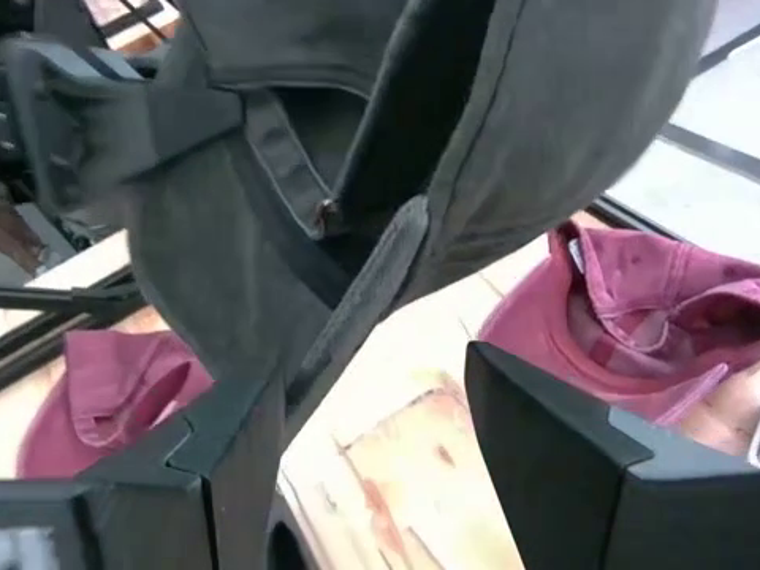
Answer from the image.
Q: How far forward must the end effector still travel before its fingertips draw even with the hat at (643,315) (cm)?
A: ~31.0 centimetres
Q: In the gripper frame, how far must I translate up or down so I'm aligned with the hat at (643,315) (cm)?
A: down by 12.7 centimetres
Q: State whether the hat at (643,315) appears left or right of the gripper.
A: right
